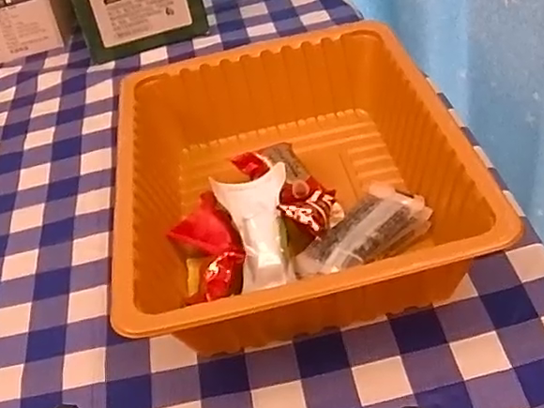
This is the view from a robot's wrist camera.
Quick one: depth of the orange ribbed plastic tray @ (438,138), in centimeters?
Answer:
Maybe 41.9 centimeters.
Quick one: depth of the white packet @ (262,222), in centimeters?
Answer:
Maybe 43.0 centimeters.
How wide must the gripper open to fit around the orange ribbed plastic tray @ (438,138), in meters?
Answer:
About 0.218 meters, judging by the image.
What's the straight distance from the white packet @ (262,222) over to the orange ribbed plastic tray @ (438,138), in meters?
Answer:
Estimated: 0.121 meters.
